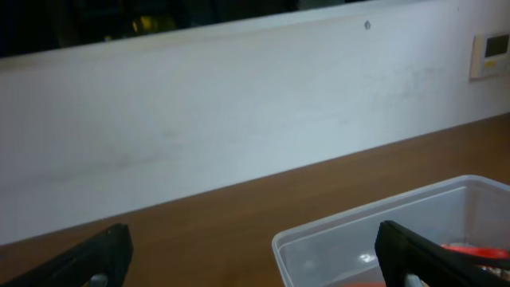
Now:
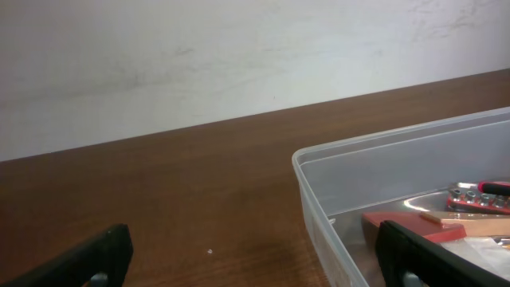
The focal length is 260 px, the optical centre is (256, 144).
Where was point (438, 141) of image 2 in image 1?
[398, 214]
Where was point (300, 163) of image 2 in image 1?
[279, 247]
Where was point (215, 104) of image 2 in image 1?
[204, 175]
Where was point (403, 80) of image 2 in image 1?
[373, 142]
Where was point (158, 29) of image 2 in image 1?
[152, 114]
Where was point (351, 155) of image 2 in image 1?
[325, 234]
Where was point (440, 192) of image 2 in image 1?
hidden
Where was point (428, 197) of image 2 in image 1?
hidden
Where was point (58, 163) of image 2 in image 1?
[51, 244]
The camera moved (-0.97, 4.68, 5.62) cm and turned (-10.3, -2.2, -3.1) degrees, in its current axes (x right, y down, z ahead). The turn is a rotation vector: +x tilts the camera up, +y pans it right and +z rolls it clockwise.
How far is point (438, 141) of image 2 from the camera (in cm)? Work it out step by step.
In image 1: (398, 214)
Lens distortion: small
With the camera's turn undone = (398, 214) rotated by (10.3, 2.2, 3.1) degrees = (403, 174)
Parallax in x = 403 - 438 = -35 px
Pixels from centre = 403 - 256 = 147 px
Depth = (focal length × move right - pixels from centre × move ahead) / parallax = (260 × (-0.97) - 147 × 5.62) / (-35) = (-252.2 - 826.14) / (-35) = -1078.34 / (-35) = 30.8 cm
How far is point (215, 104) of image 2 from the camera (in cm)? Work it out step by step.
In image 1: (204, 175)
Lens distortion: small
With the camera's turn undone = (204, 175) rotated by (10.3, 2.2, 3.1) degrees = (214, 126)
Parallax in y = 126 - 104 = 22 px
Pixels from centre = 126 - 144 = -18 px
Depth = (focal length × move down - pixels from centre × move ahead) / parallax = (260 × 4.68 - (-18) × 5.62) / 22 = (1216.8 - (-101.16)) / 22 = 1317.96 / 22 = 59.9 cm
